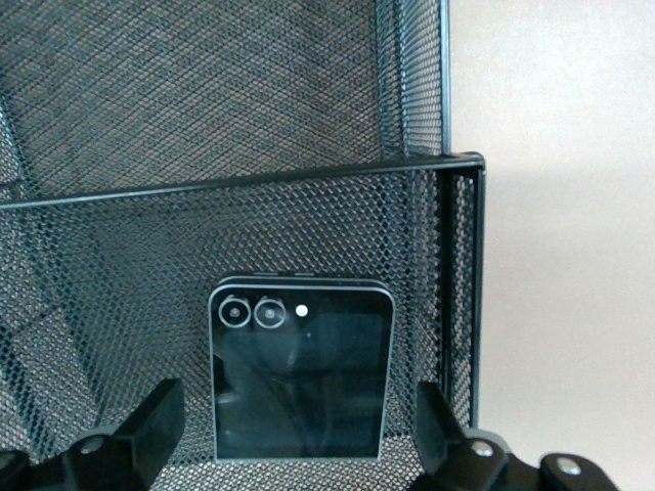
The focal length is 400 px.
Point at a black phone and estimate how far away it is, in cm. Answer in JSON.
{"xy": [301, 343], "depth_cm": 15.4}
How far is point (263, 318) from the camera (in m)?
0.15
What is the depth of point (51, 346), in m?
0.26
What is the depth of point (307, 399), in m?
0.16
